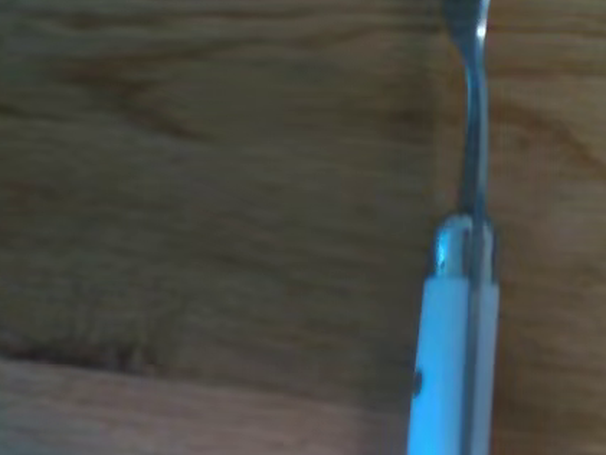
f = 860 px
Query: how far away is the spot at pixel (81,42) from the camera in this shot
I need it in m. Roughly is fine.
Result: 0.20m, roughly.
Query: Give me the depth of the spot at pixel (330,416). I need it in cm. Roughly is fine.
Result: The camera is 18cm from the spot at pixel (330,416).
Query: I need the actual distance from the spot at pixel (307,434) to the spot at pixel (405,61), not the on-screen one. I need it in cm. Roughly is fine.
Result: approx 9cm
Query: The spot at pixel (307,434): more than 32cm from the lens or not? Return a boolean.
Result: False
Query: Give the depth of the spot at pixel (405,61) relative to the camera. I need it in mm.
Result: Approximately 199mm.
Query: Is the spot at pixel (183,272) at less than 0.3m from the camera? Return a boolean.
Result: True
